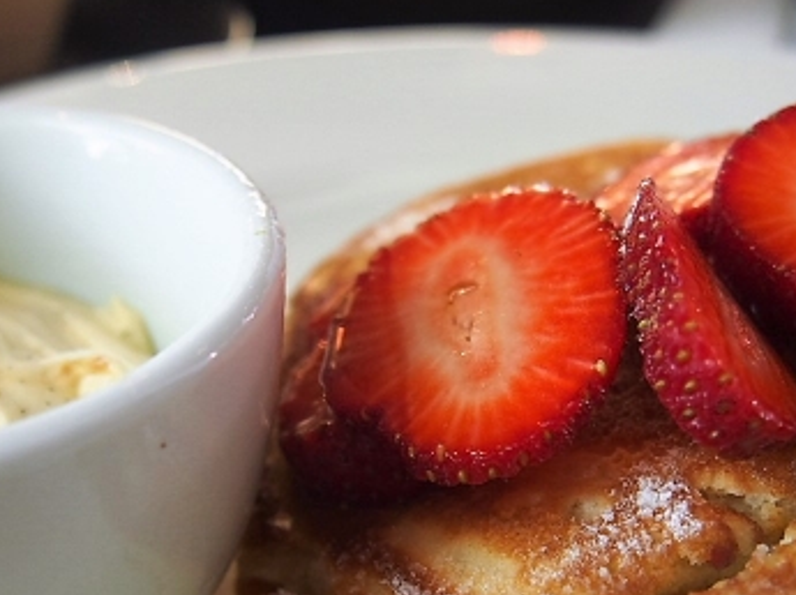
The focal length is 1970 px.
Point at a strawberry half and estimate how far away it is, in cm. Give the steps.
Location: (483, 335)
Edges: (379, 430), (605, 220)
Size in the image = √((605 - 379)² + (430 - 220)²) = 309 px
Actual size ≈ 3.1 cm
Distance from the camera = focal length · actual size / size in the image = 1970 · 3.1 / 309 = 19.8 cm
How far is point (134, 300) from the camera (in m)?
0.221
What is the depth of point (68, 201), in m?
0.223
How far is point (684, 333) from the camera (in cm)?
18.1
